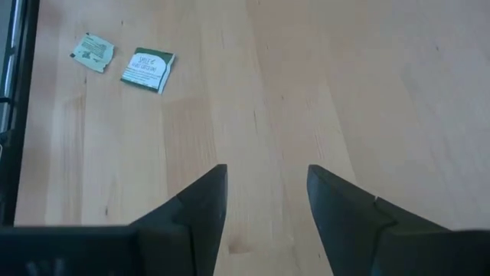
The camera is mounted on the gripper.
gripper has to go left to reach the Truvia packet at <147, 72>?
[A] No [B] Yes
B
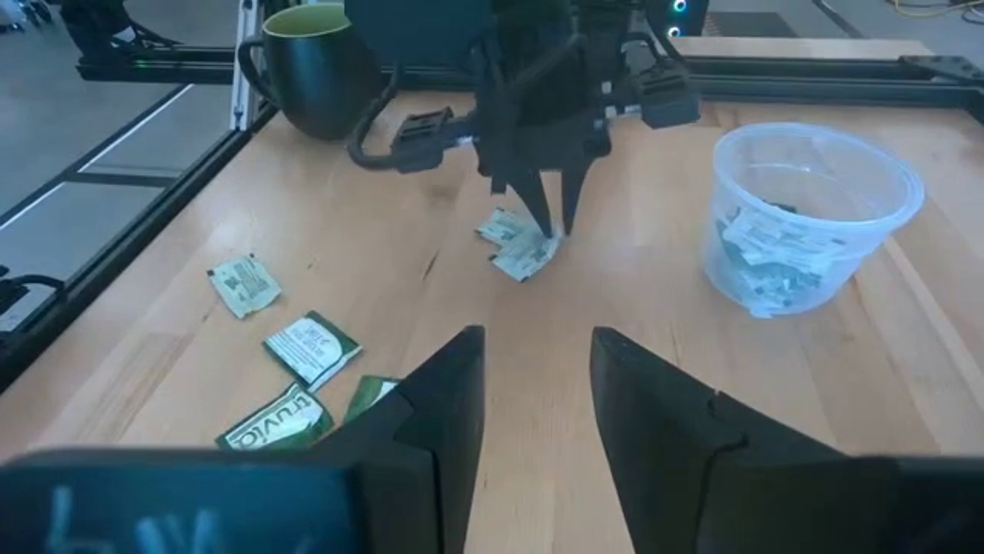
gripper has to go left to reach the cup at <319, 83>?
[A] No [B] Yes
B
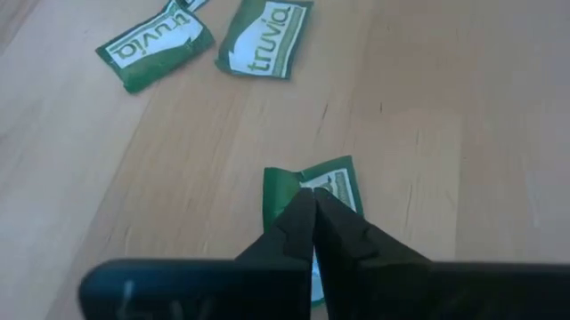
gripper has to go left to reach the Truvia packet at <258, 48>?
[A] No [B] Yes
B
